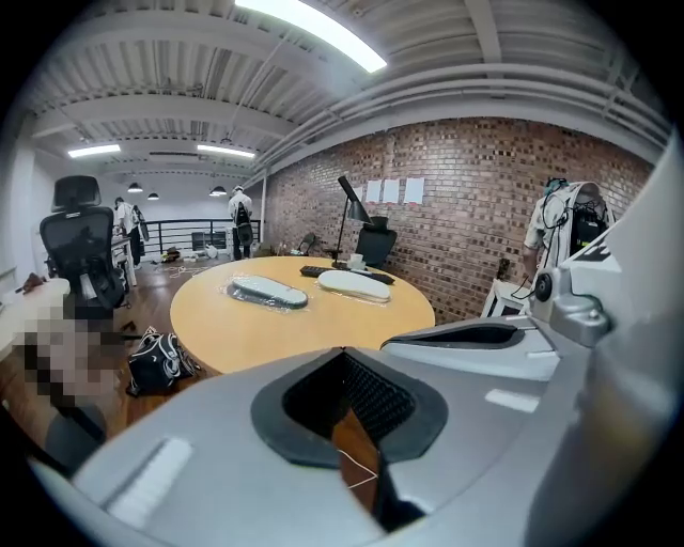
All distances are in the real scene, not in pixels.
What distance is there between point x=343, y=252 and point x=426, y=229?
4.3 ft

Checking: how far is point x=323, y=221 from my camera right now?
9.4 ft

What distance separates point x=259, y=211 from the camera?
15.4 ft

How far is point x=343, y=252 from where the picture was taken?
8.4 ft

